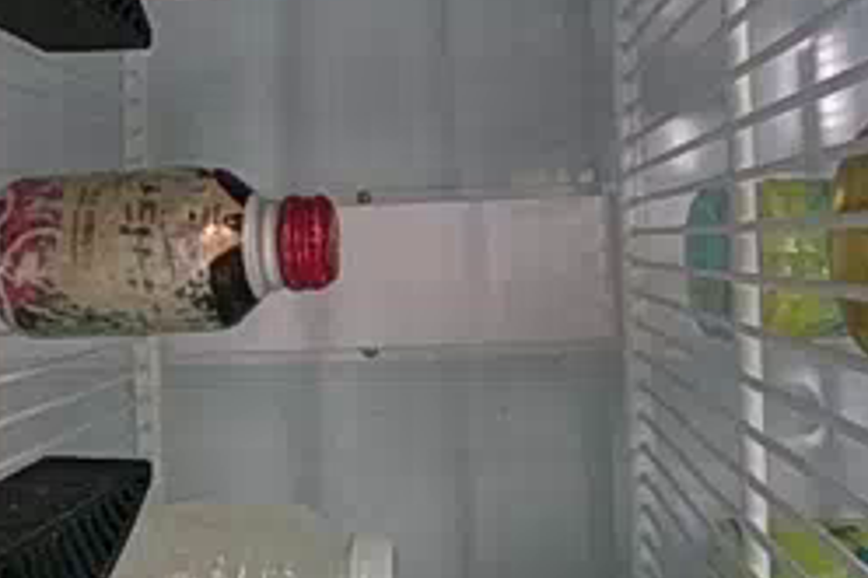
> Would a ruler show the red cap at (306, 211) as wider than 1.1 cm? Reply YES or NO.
YES
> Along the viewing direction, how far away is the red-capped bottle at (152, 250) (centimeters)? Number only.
27.6
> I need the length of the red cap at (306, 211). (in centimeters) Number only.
3.5
